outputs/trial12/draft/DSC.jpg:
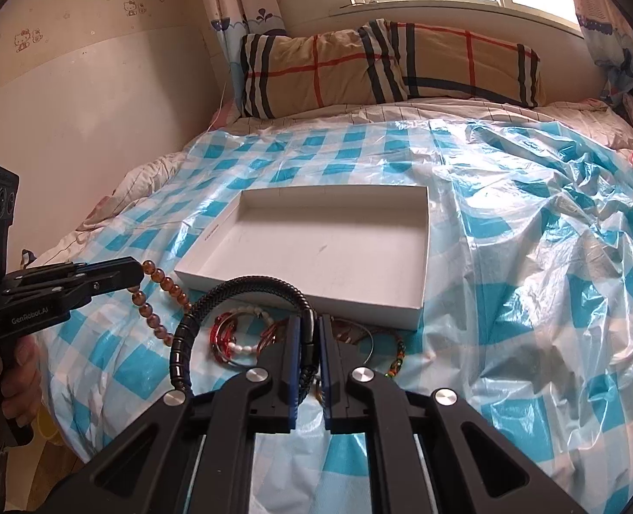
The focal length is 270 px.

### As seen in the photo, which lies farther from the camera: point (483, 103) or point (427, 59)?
Probably point (427, 59).

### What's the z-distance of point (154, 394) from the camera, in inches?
Depth: 7.3in.

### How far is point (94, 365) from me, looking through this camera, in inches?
I'd estimate 8.8in.

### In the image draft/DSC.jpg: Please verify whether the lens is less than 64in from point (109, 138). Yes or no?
Yes.

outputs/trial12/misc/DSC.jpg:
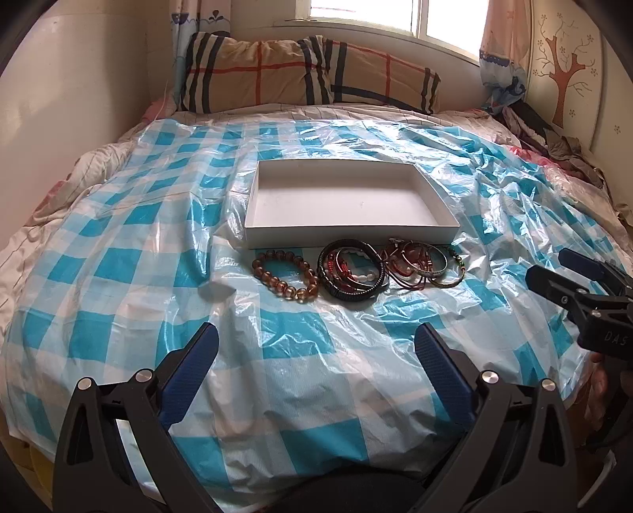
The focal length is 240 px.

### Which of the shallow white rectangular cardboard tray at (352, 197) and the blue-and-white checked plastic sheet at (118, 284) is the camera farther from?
The shallow white rectangular cardboard tray is farther.

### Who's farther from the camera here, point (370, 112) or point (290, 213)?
The more distant is point (370, 112).

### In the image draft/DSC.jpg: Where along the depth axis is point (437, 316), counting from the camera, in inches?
About 8.3in from the camera.

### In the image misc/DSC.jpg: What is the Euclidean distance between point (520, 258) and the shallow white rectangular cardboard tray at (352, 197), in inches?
Around 11.8in, point to point.

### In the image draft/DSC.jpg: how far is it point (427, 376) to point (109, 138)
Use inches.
It comes to 42.8in.

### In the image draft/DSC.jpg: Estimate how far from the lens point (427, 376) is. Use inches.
About 7.0in from the camera.

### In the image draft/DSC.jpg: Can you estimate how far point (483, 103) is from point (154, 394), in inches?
Estimated: 37.3in.

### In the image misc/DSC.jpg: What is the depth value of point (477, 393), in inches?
Roughly 2.3in.

